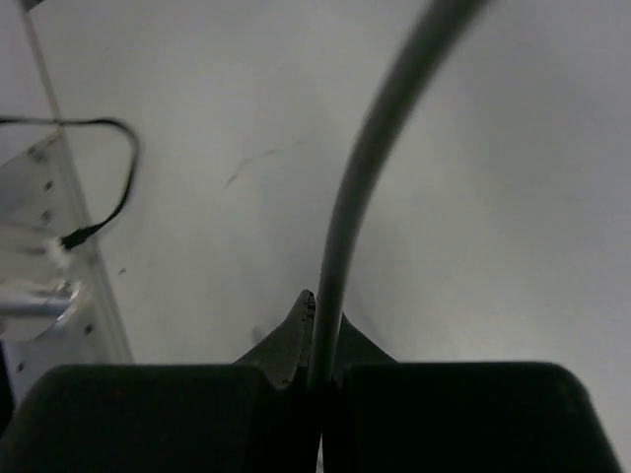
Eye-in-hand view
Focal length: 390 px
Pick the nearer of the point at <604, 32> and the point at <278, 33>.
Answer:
point at <604, 32>
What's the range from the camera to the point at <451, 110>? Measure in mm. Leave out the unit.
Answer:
242
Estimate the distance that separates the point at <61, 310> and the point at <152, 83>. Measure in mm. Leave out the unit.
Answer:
183
